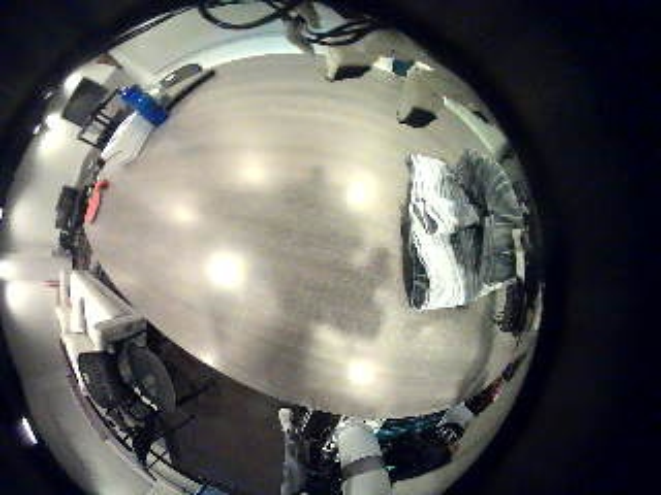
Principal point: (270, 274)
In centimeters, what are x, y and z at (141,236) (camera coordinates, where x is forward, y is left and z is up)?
(29.5, 30.1, 9.1)

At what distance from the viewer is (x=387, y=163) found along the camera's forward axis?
0.609 feet

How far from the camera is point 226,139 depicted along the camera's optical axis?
25.5 centimetres

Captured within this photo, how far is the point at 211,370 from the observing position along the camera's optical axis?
1084mm

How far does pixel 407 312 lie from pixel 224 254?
30.1 cm

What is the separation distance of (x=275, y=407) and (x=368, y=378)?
3.867 ft

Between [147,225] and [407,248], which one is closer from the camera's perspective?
[407,248]

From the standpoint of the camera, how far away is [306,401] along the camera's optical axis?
0.20 m

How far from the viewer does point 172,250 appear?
26.8 centimetres

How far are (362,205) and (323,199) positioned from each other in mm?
61

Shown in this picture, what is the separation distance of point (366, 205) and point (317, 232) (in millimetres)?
90

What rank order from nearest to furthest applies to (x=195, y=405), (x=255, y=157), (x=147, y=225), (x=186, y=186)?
1. (x=255, y=157)
2. (x=186, y=186)
3. (x=147, y=225)
4. (x=195, y=405)

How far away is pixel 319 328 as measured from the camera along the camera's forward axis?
206mm

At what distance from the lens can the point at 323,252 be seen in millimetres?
209

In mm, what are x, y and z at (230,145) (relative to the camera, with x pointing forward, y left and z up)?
(252, 78, 265)

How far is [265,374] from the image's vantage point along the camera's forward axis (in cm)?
22.1

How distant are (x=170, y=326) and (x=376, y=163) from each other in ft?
1.58

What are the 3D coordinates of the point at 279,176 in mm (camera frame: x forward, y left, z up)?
(227, -18, 161)

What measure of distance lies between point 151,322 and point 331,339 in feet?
1.16

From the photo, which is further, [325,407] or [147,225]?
[147,225]

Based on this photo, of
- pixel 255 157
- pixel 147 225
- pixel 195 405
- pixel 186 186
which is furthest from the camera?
pixel 195 405

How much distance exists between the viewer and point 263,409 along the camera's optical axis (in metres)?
0.99

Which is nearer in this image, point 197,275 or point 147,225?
point 197,275
